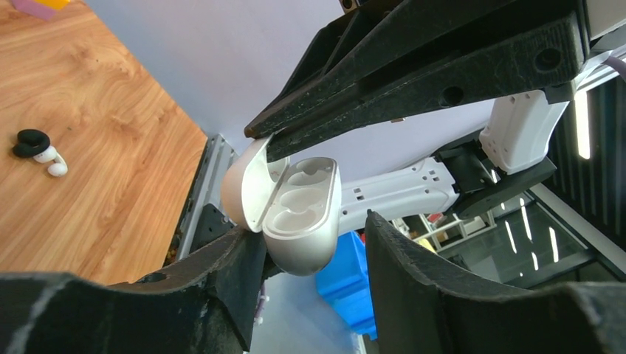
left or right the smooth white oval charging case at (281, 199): Left.
